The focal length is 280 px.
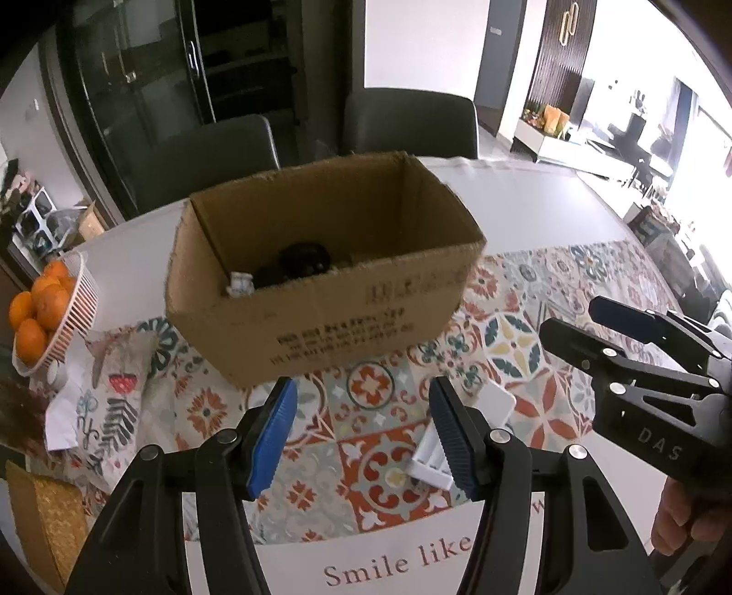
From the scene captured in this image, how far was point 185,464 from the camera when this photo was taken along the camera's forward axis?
64mm

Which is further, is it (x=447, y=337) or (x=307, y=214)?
(x=447, y=337)

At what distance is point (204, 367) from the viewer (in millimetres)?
290

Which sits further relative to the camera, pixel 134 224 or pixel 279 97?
pixel 279 97

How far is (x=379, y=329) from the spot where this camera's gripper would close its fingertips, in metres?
0.11

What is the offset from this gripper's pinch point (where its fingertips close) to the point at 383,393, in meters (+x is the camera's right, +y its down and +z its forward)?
(0.021, 0.050, 0.152)

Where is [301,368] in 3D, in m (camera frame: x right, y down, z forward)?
(-0.060, 0.056, 0.269)

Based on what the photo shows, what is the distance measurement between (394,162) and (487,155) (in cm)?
246.9

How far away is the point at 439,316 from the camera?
25.8cm

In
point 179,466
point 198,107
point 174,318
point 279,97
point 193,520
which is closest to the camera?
point 179,466

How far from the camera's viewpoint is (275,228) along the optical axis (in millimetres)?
288

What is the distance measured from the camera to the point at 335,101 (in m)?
1.19

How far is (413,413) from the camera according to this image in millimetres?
271

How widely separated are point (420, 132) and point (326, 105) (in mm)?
916

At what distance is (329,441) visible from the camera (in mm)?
255

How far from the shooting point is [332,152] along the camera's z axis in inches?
58.15

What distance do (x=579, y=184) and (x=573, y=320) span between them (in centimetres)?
53.8

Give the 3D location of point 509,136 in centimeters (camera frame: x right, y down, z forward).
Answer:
(147.4, -176.2, 214.4)

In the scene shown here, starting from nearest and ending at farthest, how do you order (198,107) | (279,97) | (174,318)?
(174,318) < (198,107) < (279,97)

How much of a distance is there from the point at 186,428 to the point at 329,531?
18.7cm

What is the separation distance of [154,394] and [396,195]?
37.6 cm

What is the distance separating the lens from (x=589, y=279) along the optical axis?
37.3cm

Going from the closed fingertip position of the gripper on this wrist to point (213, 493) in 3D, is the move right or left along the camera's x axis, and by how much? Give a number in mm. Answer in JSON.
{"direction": "left", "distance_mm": 37}

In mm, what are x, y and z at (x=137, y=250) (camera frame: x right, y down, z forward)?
(-428, -116, 398)

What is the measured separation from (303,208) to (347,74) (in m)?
1.21

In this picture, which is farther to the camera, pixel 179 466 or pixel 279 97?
pixel 279 97

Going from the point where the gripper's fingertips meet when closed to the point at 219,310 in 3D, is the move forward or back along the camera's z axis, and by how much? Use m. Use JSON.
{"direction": "forward", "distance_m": 0.025}
